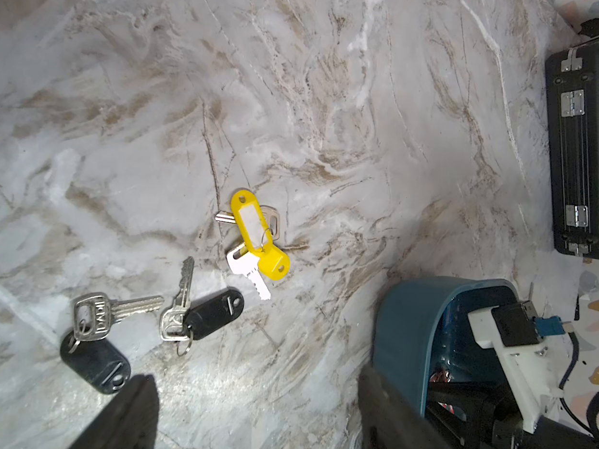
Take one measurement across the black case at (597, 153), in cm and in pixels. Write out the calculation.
Actual span ≈ 29.8 cm
Opposite edges: (597, 37), (597, 258)
Span in the image = 258 - 37 = 221 px
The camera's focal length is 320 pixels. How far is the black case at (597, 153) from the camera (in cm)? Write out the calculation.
Depth = focal length · actual span / span in the image = 320 · 29.8 / 221 = 43.1 cm
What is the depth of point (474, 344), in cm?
37.7
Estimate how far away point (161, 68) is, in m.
0.209
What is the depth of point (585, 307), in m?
0.654
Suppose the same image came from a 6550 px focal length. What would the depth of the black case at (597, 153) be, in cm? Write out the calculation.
Depth = focal length · actual span / span in the image = 6550 · 29.8 / 221 = 883.2 cm
